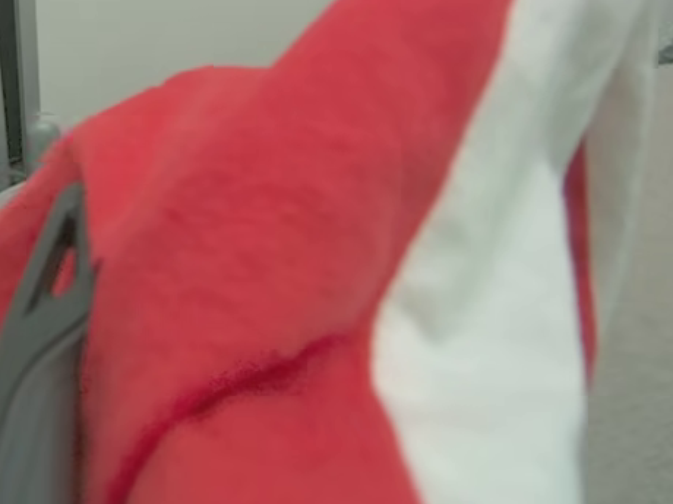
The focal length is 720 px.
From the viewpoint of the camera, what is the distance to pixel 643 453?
361 mm

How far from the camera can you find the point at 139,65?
0.791 m

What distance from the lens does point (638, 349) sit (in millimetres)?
411

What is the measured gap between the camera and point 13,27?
67.9 cm

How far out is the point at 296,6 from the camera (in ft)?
2.826

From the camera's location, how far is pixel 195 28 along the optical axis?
0.805 meters
